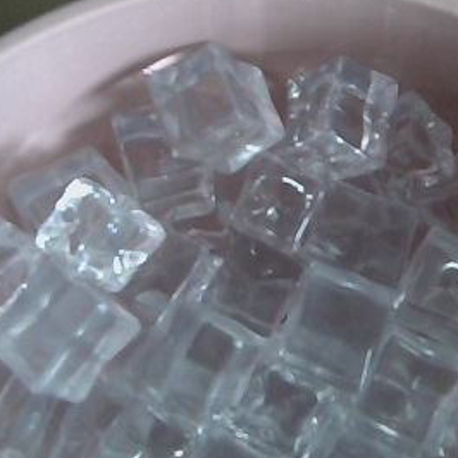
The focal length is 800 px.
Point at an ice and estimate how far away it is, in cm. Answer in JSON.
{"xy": [212, 104], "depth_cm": 17.7}
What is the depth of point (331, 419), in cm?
19.0
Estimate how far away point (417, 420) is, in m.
0.191
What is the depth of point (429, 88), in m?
0.193
